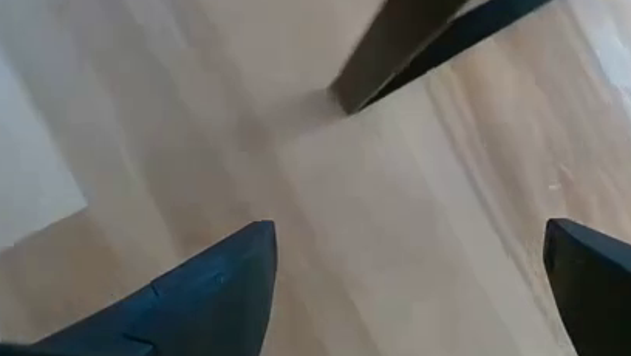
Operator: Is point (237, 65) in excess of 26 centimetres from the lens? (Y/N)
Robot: N
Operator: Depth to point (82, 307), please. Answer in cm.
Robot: 14.2 centimetres
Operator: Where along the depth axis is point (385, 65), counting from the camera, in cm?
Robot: 10.7 centimetres
